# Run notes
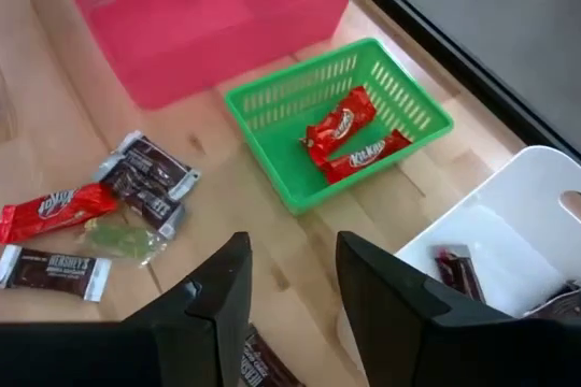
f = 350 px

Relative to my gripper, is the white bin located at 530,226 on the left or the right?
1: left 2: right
2: right

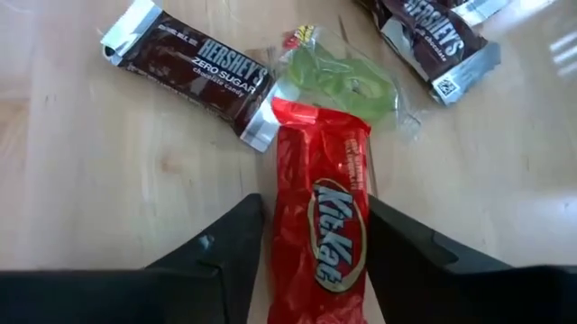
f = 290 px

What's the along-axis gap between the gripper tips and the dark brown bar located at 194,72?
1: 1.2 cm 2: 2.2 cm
2: 2.2 cm

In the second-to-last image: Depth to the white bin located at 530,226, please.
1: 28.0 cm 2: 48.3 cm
1: 28.0 cm

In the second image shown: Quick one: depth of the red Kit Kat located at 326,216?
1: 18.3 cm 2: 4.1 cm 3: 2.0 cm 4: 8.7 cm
4: 8.7 cm

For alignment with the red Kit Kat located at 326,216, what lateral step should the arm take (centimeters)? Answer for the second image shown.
right 0.1 cm

